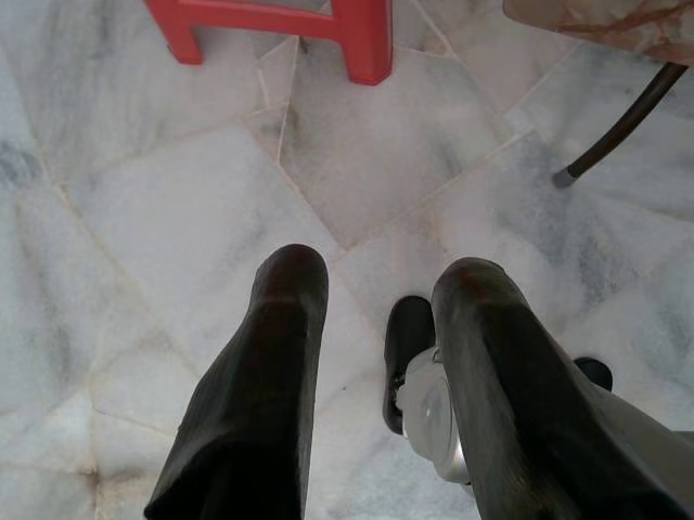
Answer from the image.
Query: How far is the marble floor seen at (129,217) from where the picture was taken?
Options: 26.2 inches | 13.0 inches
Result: 26.2 inches
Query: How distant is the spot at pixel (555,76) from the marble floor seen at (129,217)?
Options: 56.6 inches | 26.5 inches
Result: 26.5 inches
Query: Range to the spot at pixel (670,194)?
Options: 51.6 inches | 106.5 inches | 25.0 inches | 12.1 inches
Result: 25.0 inches
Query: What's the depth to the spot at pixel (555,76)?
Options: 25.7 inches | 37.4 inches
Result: 25.7 inches
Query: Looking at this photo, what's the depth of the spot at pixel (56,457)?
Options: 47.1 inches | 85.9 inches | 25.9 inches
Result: 25.9 inches
